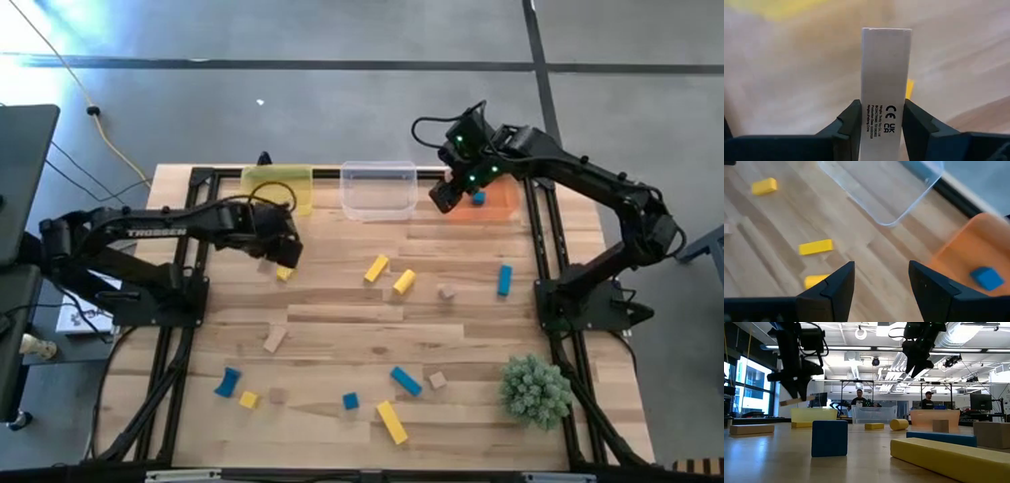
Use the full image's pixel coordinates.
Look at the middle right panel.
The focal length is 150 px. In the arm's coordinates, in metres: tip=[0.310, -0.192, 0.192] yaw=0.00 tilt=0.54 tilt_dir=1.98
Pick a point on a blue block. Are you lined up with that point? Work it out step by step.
Blue block: pixel (987, 278)
Spot straight below the gripper: (897, 263)
Offset right in the picture ≈ 0.152 m
Offset up in the picture ≈ -0.024 m
Picture right, in the arm's axes = (cos(yaw), sin(yaw)) = (cos(0.00), sin(0.00)) = (1.000, 0.000)
Picture up, in the arm's axes = (-sin(yaw), cos(yaw)) = (0.000, 1.000)
Move = offset right * picture right + offset up * picture up = 0.152 * (1.000, 0.000) + (-0.024) * (0.000, 1.000) = (0.152, -0.024) m
Goal = tip + move = (0.310, -0.192) + (0.152, -0.024) = (0.462, -0.216) m
Distance to move = sqrt(0.152^2 + (-0.024)^2) = 0.154 m
Lined up (within 0.02 m)? 0.154 >= 0.02, so no
